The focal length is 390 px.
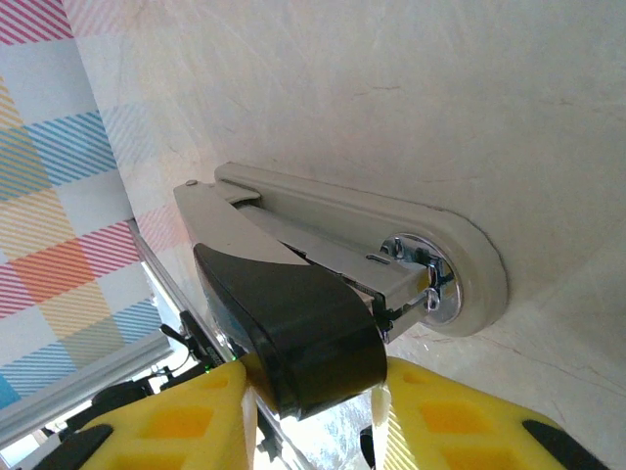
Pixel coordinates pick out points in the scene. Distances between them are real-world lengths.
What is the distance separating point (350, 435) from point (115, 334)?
2.038ft

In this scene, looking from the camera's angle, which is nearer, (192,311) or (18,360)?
(192,311)

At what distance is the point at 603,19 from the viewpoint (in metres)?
0.06

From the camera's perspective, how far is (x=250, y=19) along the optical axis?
13.7 centimetres

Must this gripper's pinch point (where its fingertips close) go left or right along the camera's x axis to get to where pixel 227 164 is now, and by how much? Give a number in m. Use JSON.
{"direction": "left", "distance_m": 0.044}

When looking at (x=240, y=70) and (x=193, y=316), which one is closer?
(x=240, y=70)

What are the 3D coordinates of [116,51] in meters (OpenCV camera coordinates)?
(-0.146, -0.141, 0.290)

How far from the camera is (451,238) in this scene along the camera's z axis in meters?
0.10

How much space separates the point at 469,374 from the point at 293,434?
0.754 feet

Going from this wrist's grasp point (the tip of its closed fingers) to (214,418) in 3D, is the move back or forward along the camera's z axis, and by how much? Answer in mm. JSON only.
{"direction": "back", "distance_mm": 27}

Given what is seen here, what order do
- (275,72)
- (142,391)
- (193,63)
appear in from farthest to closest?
(142,391), (193,63), (275,72)

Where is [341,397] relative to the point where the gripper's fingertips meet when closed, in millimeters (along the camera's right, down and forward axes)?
(5, -1, -12)

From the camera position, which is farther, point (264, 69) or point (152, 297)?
point (152, 297)

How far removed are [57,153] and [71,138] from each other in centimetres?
2.7

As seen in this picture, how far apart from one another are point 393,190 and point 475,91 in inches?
1.48

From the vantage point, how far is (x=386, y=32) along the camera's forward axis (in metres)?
0.10

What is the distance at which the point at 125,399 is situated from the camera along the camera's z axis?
369 millimetres

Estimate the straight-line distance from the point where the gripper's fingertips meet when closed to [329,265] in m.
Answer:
0.03

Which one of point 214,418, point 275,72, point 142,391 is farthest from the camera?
point 142,391

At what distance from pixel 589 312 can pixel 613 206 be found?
0.03m

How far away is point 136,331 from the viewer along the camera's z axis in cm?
72.8

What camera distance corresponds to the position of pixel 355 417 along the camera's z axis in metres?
0.20

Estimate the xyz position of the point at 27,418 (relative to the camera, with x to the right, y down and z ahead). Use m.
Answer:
(-0.467, 0.303, 0.634)

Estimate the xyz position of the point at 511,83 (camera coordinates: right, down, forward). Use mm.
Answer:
(41, -31, 76)

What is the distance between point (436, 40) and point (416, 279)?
5.7 cm

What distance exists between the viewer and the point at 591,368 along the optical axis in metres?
0.09

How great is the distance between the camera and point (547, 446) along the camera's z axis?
5.6 centimetres
